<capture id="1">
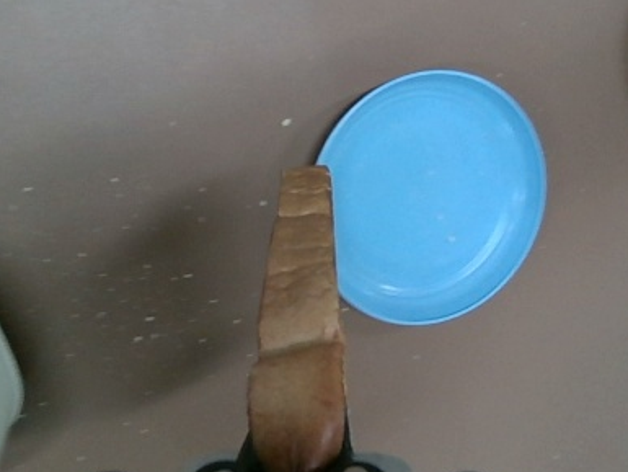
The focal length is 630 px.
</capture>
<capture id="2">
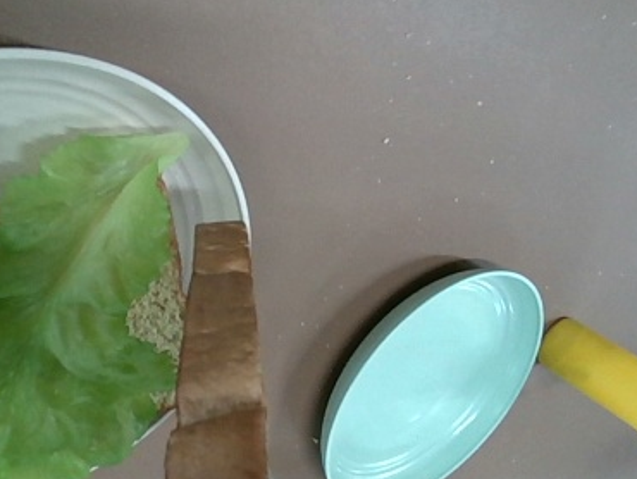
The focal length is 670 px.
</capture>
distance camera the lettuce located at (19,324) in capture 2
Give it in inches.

~9.4 inches

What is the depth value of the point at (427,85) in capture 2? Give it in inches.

~14.2 inches

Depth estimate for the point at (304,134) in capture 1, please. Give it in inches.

~18.1 inches

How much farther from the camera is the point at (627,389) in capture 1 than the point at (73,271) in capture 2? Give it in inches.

14.7 inches

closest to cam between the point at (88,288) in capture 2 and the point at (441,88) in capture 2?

the point at (88,288) in capture 2

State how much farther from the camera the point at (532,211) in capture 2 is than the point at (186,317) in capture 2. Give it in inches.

~12.1 inches

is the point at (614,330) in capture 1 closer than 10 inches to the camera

no

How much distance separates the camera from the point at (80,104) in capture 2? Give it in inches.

~9.6 inches

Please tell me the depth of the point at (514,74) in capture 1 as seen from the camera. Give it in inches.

~19.5 inches

